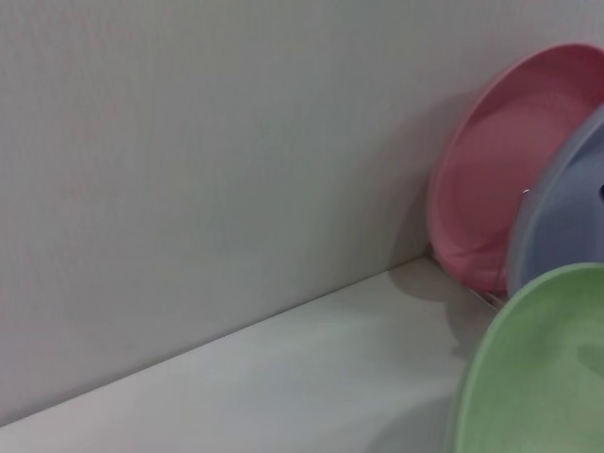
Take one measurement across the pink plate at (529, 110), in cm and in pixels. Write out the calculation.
Physical size ≈ 18.4 cm
Edges: (447, 271), (567, 44)
Apparent size = √((567 - 447)² + (271 - 44)²) = 257 px
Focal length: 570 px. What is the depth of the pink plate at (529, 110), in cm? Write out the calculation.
Depth = focal length × physical size / apparent size = 570 × 18.4 / 257 = 40.8 cm
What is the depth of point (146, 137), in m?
0.341
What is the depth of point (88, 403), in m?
0.424
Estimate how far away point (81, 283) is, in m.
0.377
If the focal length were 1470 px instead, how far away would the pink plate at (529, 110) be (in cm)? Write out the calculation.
Depth = focal length × physical size / apparent size = 1470 × 18.4 / 257 = 105.2 cm
